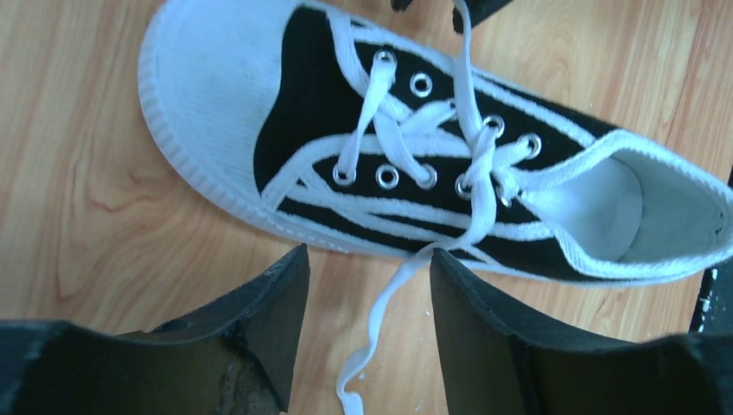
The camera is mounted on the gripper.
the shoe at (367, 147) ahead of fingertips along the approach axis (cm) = 2.1
